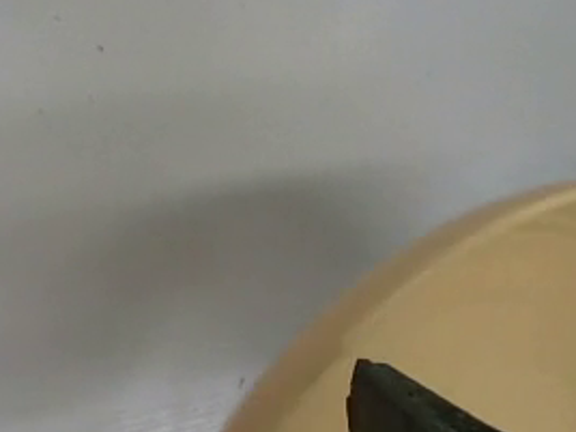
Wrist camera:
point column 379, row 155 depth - 0.47 meters.
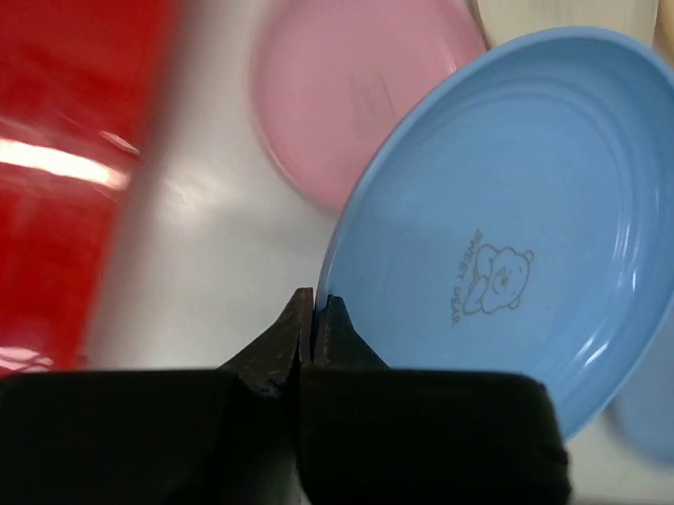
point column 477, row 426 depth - 0.03 meters.
